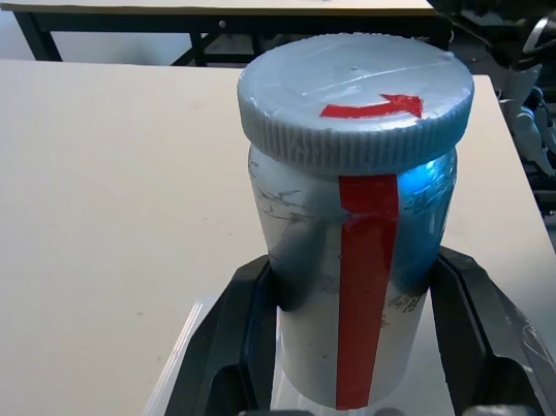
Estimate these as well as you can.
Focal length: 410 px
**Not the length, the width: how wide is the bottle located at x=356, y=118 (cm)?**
Around 4.6 cm, I'd say.

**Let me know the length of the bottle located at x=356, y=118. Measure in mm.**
It's 112 mm long.

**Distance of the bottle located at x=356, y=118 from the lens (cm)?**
Estimated at 7.3 cm.

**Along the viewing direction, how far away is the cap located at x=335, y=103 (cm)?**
Approximately 7.7 cm.

